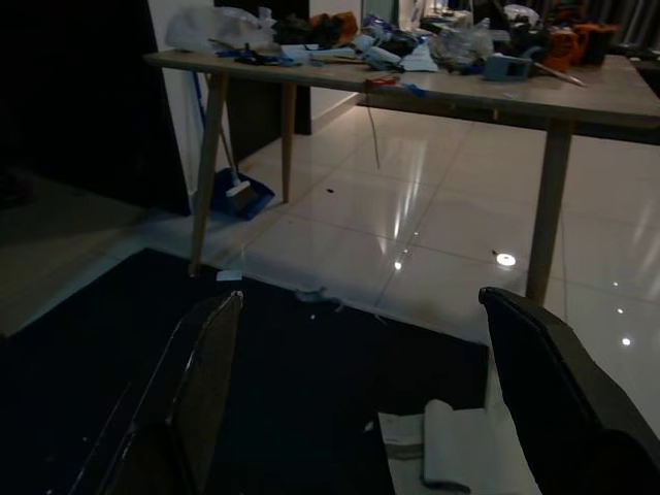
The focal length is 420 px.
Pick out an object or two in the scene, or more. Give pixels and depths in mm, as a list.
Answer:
- wad [454,454]: 891 mm

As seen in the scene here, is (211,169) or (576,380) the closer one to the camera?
(576,380)

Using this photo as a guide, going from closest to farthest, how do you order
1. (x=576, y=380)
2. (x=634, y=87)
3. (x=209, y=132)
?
1. (x=576, y=380)
2. (x=634, y=87)
3. (x=209, y=132)

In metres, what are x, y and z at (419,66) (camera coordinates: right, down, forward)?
(0.200, -0.383, 0.935)

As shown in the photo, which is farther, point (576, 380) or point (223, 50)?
point (223, 50)

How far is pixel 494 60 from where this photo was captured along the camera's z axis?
86.6 centimetres

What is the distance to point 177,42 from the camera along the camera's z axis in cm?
110.0

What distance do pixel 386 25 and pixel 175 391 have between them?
1.30 meters

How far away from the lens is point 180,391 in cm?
7.1

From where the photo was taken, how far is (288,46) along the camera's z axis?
1089mm

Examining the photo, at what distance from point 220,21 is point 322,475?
1124mm

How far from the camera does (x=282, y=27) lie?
1133 mm

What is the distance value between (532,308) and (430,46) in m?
1.05

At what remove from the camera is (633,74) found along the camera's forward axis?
92.5 centimetres

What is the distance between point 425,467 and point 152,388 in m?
0.94

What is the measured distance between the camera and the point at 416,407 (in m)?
1.01

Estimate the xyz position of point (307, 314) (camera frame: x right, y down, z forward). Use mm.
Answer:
(-67, 232, 1302)

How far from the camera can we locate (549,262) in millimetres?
914
